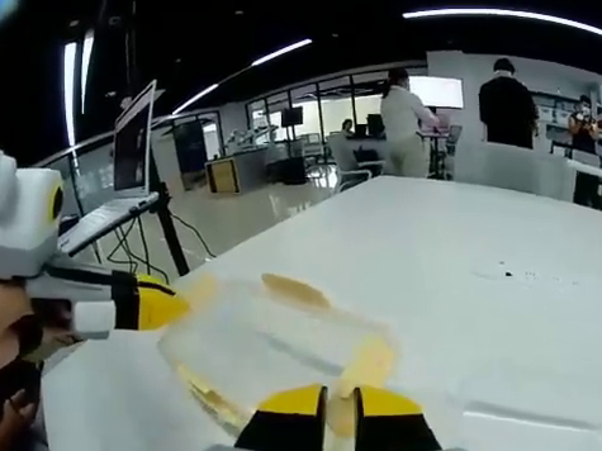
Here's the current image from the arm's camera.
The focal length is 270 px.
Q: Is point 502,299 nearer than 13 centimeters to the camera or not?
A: nope
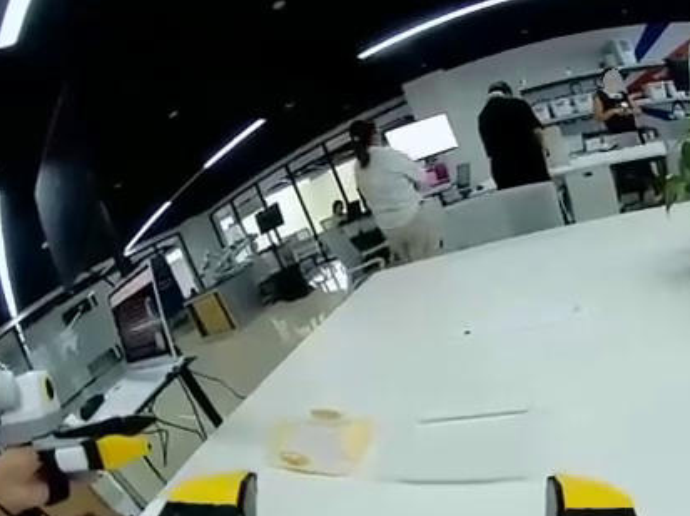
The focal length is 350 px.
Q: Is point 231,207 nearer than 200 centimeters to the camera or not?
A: nope
